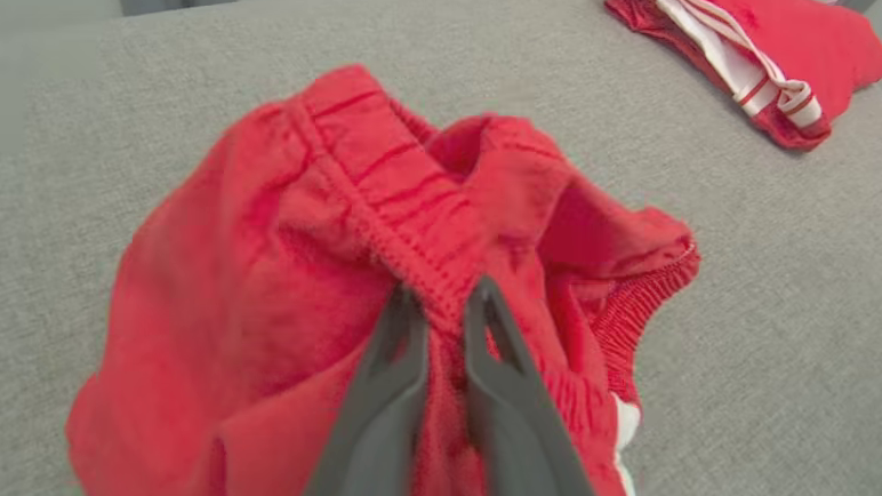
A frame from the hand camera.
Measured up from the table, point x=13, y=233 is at 0.0 centimetres.
